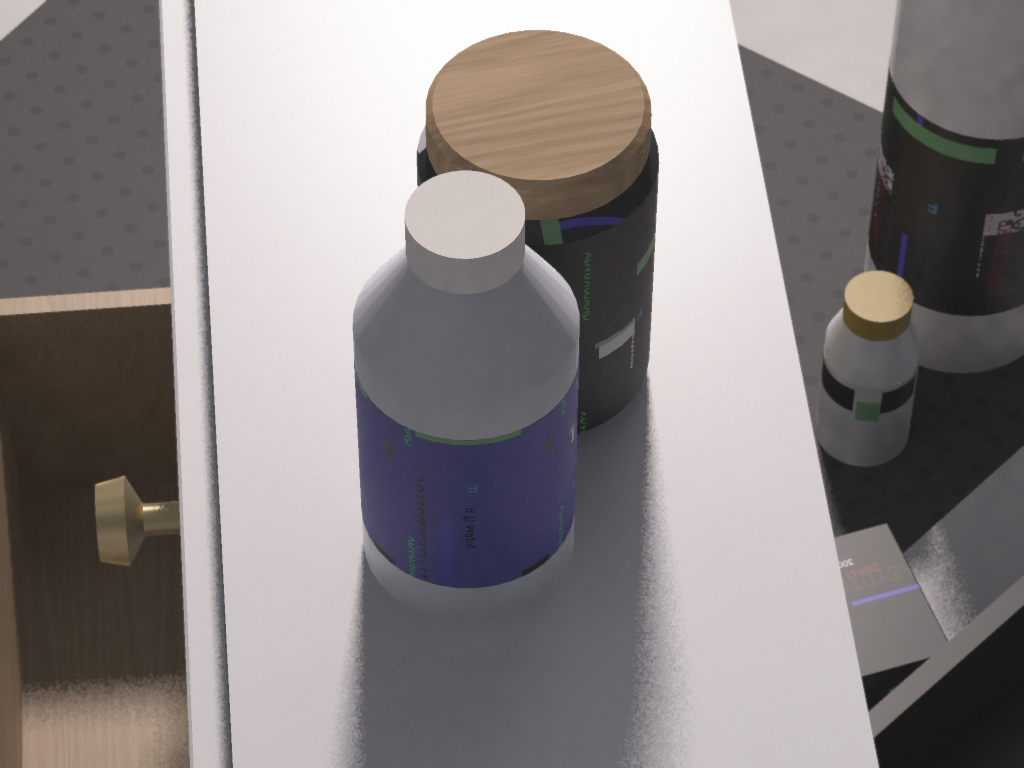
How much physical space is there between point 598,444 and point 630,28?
0.170m

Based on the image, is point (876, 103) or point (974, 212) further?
point (876, 103)

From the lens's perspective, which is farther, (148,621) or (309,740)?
(148,621)

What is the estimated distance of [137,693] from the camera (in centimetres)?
127.4

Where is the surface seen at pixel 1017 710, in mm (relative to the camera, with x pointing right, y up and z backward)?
(216, -139, -1464)

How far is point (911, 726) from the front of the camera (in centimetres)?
139.3

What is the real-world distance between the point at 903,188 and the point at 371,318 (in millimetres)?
689

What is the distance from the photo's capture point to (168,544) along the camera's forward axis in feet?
4.326

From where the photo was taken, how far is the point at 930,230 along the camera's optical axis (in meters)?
1.528

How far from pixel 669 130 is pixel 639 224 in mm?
139

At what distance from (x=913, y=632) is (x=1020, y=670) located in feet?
0.157

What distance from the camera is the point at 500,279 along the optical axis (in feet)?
2.792

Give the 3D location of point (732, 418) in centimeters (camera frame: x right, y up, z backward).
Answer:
(6.3, -1.0, -97.8)

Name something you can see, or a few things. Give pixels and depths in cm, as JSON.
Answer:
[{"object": "bottle", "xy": [869, 372], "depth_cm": 150.8}]

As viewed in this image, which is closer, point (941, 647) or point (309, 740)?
point (309, 740)

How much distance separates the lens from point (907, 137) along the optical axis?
1502 mm

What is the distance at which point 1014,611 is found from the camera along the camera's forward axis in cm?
140.8

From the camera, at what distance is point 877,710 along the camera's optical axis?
1376mm
